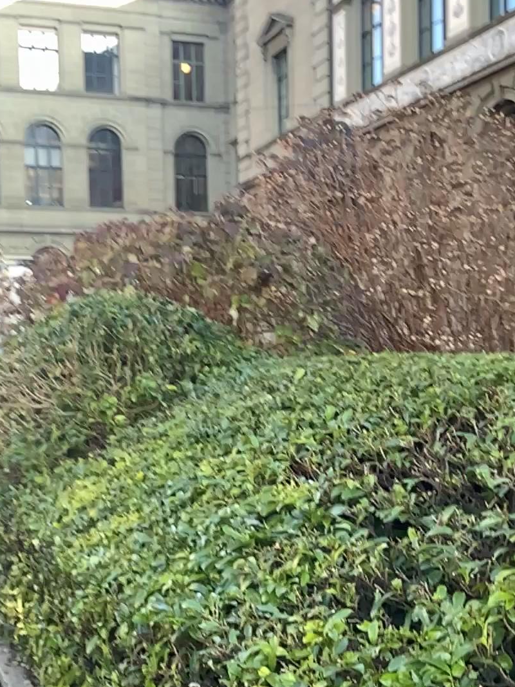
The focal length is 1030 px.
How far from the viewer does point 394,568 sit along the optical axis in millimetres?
2627

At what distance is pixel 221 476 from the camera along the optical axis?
4.01 meters

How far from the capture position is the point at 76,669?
379cm

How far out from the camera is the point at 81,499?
4.81m

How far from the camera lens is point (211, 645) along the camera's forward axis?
268 centimetres

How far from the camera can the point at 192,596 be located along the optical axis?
9.88 feet

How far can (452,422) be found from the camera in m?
3.48

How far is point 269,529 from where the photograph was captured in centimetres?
323
